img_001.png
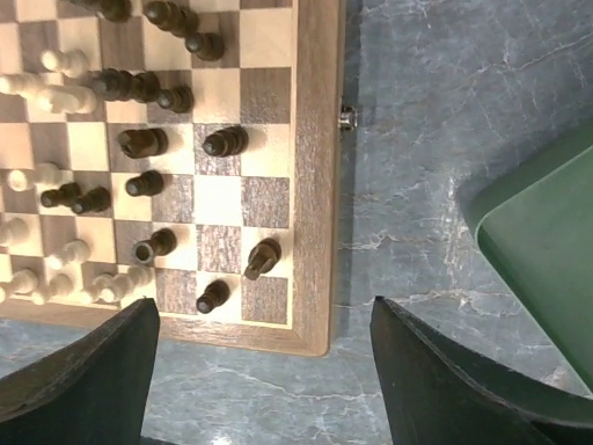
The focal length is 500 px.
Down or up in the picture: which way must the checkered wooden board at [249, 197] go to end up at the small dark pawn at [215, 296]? down
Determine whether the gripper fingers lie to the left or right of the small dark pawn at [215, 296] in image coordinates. right
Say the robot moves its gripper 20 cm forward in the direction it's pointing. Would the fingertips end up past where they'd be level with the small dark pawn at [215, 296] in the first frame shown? Yes
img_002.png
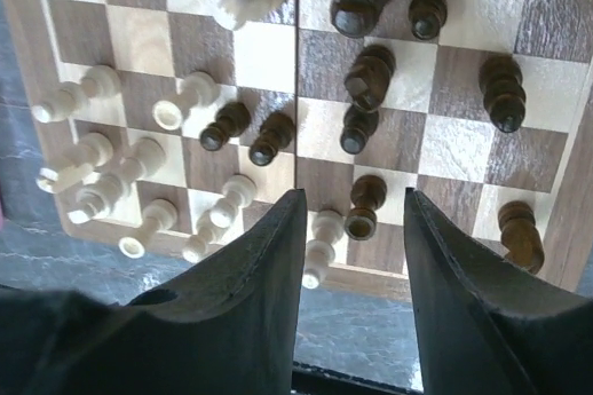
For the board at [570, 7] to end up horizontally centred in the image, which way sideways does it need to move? left
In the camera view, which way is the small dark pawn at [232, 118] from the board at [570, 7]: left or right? left
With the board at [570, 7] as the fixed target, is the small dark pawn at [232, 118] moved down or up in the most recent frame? up
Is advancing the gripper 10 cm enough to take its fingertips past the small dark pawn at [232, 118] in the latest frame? Yes
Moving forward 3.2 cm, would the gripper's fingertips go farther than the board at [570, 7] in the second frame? No
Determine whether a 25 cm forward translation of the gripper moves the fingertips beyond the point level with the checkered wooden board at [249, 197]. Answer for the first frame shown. Yes
